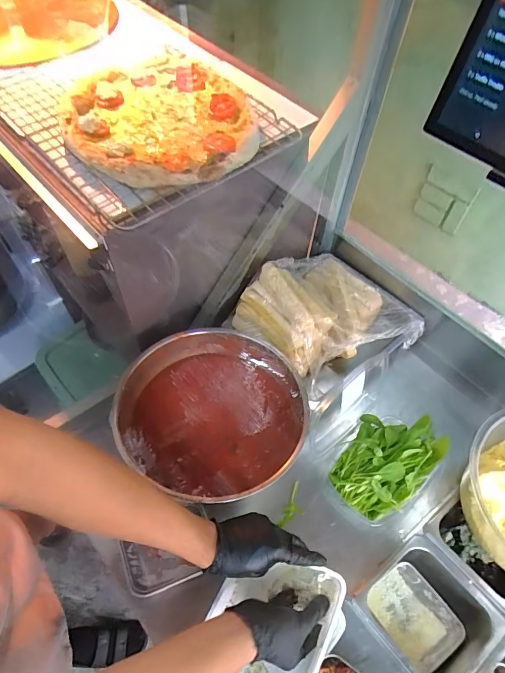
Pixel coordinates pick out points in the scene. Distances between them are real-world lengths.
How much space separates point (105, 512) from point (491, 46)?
0.576 metres

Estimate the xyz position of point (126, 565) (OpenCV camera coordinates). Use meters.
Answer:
(-0.185, 0.336, 0.510)

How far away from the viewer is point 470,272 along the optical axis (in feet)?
6.327

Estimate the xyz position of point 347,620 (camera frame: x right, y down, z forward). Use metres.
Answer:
(0.140, 0.421, 0.516)

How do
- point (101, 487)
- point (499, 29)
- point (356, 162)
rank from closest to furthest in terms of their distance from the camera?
point (101, 487), point (499, 29), point (356, 162)

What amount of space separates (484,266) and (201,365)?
65.50 inches

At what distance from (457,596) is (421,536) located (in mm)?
101

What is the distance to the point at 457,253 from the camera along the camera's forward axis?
6.232 ft

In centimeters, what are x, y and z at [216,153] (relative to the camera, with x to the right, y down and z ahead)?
(-5.4, -24.7, 60.5)

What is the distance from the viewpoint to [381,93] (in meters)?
0.690

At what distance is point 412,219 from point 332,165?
1.263 m

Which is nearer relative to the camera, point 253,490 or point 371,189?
point 253,490

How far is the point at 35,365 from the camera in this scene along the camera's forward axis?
4.406 ft

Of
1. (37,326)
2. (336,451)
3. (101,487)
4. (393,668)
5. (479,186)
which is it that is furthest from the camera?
(479,186)

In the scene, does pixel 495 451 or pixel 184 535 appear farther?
pixel 495 451

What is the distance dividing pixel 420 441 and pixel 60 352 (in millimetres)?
1203

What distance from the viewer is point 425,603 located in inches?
23.94

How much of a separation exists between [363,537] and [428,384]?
1.132ft

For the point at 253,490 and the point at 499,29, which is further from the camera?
the point at 253,490

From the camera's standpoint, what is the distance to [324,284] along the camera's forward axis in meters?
0.808

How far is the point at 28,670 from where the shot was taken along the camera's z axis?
56.2 centimetres

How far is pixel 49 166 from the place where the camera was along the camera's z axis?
0.616 m

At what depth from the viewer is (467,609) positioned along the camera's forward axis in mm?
551
